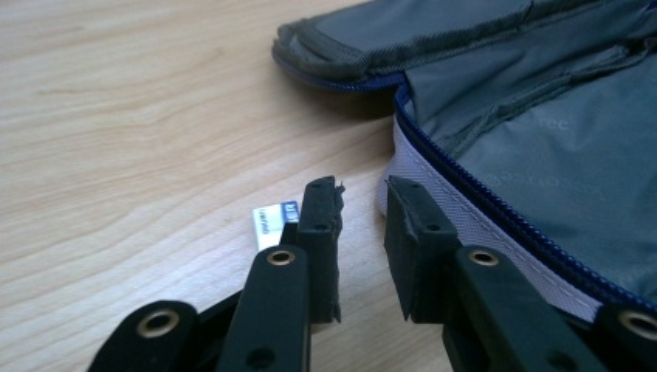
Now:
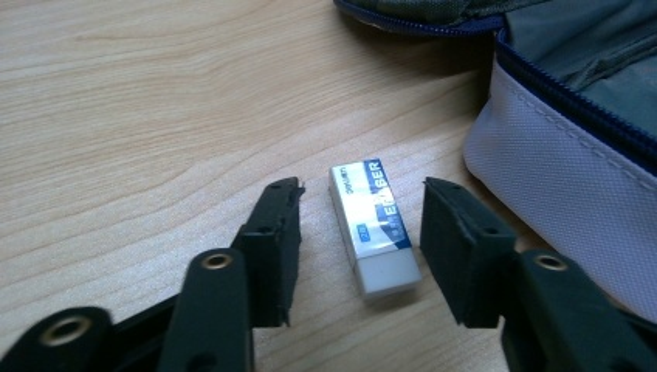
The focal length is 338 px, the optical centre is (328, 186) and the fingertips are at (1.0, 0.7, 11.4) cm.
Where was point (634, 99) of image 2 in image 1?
[531, 139]
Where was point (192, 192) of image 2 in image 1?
[131, 234]
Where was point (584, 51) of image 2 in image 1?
[486, 99]
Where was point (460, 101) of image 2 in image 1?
[381, 143]
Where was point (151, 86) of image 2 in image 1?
[103, 135]
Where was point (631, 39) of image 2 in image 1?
[529, 86]
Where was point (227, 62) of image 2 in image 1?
[174, 112]
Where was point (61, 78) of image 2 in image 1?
[19, 130]
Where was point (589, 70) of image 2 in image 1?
[490, 115]
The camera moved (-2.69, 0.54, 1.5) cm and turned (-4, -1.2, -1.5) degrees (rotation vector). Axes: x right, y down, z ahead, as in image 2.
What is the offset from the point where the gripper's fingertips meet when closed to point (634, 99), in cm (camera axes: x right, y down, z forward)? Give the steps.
In image 1: (531, 139)
Lens distortion: small
With the camera's turn undone = (531, 139) rotated by (4, 1.2, 1.5) degrees = (545, 119)
Disparity in x = 545 − 634 = -89 px
Pixels from centre = 545 − 328 = 217 px
Depth = (focal length × move right − pixels from centre × move ahead) / disparity = (338 × (-2.69) − 217 × 1.5) / (-89) = (-909.22 − 325.5) / (-89) = -1234.72 / (-89) = 13.9 cm
Right of the camera = (x − centre x) × depth / focal length = (634 − 328) × 13.9 / 338 = 12.6 cm
Down from the camera = (y − centre y) × depth / focal length = (99 − 186) × 13.9 / 338 = -3.6 cm
Offset = (right, down, depth) − fingertips = (12.6, -3.6, 13.9) − (1.0, 0.7, 11.4) = (11.6, -4.3, 2.5) cm
Between the fingers? no
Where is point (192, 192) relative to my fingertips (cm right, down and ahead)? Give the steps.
In image 1: (131, 234)
Lens distortion: small
With the camera's turn undone = (131, 234) rotated by (4, 1.2, 1.5) degrees = (141, 205)
Disparity in x = 141 − 192 = -51 px
Pixels from centre = 141 − 328 = -187 px
Depth = (focal length × move right − pixels from centre × move ahead) / disparity = (338 × (-2.69) − (-187) × 1.5) / (-51) = (-909.22 − (-280.5)) / (-51) = -628.72 / (-51) = 12.3 cm
Right of the camera = (x − centre x) × depth / focal length = (192 − 328) × 12.3 / 338 = -4.9 cm
Down from the camera = (y − centre y) × depth / focal length = (192 − 186) × 12.3 / 338 = 0.2 cm
Offset = (right, down, depth) − fingertips = (-4.9, 0.2, 12.3) − (1.0, 0.7, 11.4) = (-5.9, -0.5, 0.9) cm
Between the fingers? no
